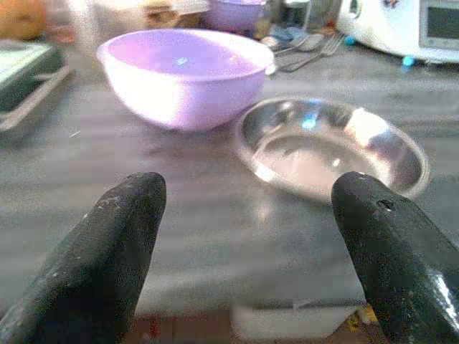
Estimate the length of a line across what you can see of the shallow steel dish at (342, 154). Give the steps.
Physical size ≈ 13.4 cm
Opposite edges: (236, 133), (428, 172)
Size in the image = √((428 − 236)² + (172 − 133)²) = 196 px
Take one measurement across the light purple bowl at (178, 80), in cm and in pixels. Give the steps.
Physical size ≈ 12.3 cm
Opposite edges: (109, 80), (264, 80)
Size in the image = 264 − 109 = 155 px
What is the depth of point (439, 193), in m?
0.23
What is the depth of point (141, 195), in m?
0.08
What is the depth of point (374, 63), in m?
0.49
